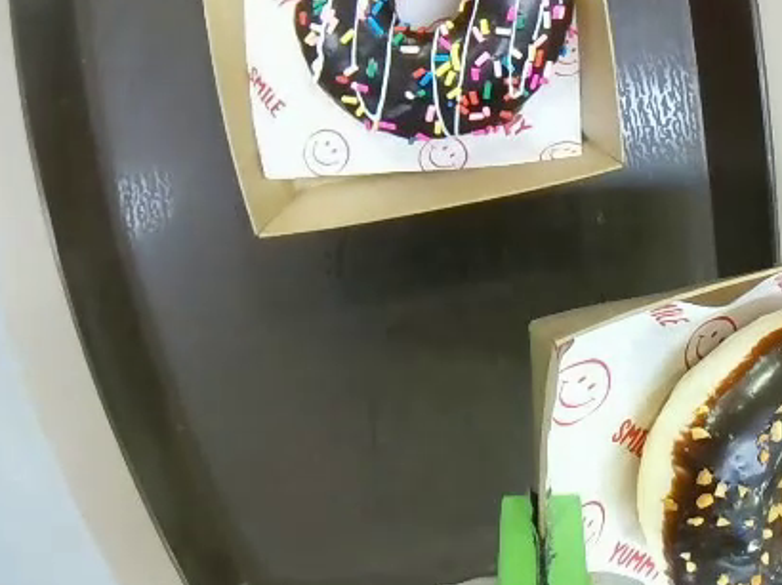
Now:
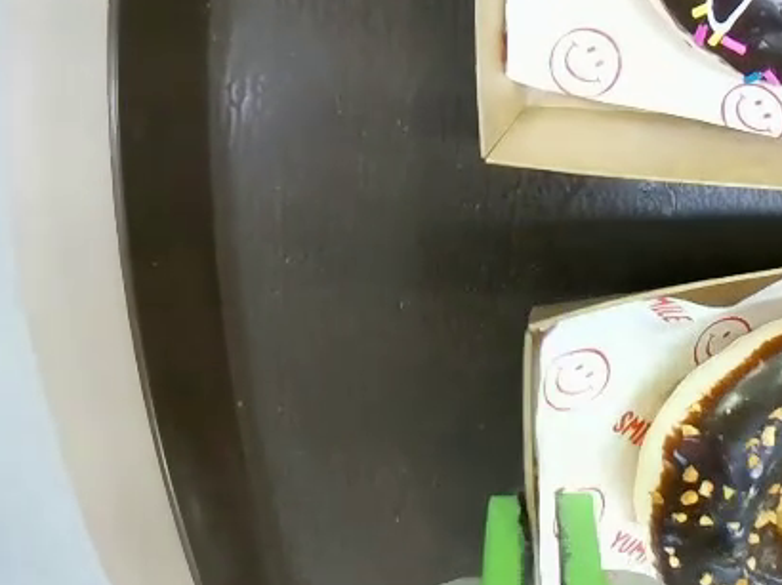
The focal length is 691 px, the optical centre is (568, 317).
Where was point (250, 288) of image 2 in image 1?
[167, 346]
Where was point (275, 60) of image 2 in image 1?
[147, 195]
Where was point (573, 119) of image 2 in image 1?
[321, 193]
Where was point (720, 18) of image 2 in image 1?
[373, 112]
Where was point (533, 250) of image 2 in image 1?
[331, 282]
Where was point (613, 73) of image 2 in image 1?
[344, 155]
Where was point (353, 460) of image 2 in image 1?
[259, 451]
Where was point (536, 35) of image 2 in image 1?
[291, 144]
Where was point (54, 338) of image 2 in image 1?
[51, 409]
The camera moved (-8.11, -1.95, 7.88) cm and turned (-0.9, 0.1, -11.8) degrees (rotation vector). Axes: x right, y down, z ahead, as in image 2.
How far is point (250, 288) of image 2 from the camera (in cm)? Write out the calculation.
Match in image 1: (167, 346)
Lens distortion: too large to triangulate
Estimated depth ~ 18.9 cm
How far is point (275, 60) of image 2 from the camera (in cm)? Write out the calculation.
Match in image 1: (147, 195)
Lens distortion: too large to triangulate
Estimated depth ~ 16.6 cm
